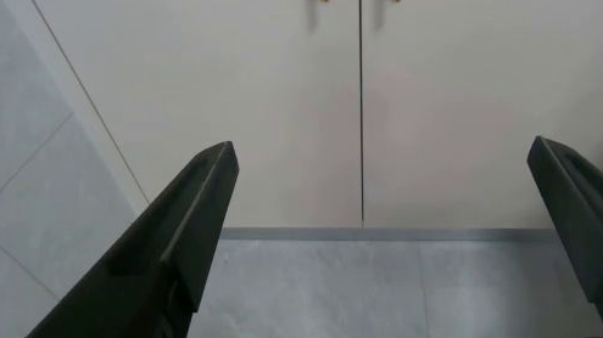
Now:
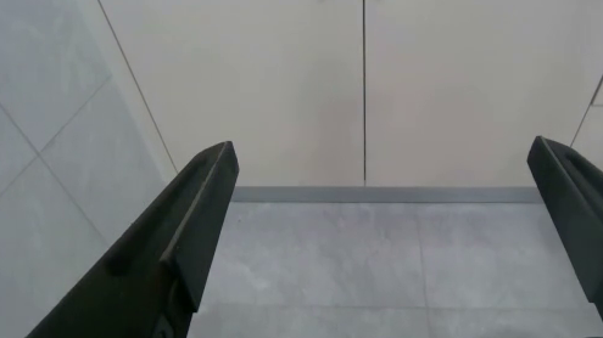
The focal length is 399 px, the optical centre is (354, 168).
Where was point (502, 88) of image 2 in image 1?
[519, 128]
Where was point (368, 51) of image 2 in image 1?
[366, 89]
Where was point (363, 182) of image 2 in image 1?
[361, 223]
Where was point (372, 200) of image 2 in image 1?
[371, 237]
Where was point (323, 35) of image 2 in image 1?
[313, 72]
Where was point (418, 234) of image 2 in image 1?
[421, 277]
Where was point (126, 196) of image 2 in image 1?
[92, 248]
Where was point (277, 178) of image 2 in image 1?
[265, 220]
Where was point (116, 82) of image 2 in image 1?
[78, 121]
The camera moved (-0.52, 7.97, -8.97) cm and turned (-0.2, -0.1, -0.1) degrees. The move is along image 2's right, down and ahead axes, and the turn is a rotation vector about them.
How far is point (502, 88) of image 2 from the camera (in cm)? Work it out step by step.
Same point in image 1: (519, 128)
Lens distortion: small
Without the rotation = (519, 128) rotated by (0.2, 0.1, 0.1) degrees = (520, 127)
Parallax in y = 127 − 88 = 39 px
Pixels from centre = 127 − 168 = -41 px
Depth = (focal length × move down − pixels from centre × move ahead) ÷ parallax = (399 × 7.97 − (-41) × (-8.97)) ÷ 39 = (3180.03 − 367.77) ÷ 39 = 2812.26 ÷ 39 = 72.1 cm
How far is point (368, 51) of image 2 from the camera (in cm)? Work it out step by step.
Same point in image 1: (366, 89)
Lens distortion: small
Without the rotation = (366, 89) rotated by (0.2, 0.1, 0.1) degrees = (367, 88)
Parallax in y = 88 − 51 = 37 px
Pixels from centre = 88 − 168 = -80 px
Depth = (focal length × move down − pixels from centre × move ahead) ÷ parallax = (399 × 7.97 − (-80) × (-8.97)) ÷ 37 = (3180.03 − 717.6) ÷ 37 = 2462.43 ÷ 37 = 66.6 cm
